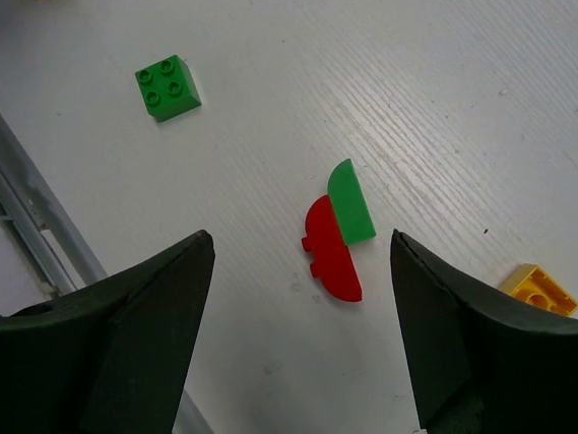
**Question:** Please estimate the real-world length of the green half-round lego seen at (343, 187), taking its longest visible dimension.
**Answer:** 4.4 centimeters

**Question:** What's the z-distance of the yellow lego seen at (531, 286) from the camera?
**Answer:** 22.8 centimeters

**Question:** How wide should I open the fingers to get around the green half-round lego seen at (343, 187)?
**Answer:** 1.8 centimeters

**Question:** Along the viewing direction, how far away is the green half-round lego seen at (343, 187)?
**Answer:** 23.0 centimeters

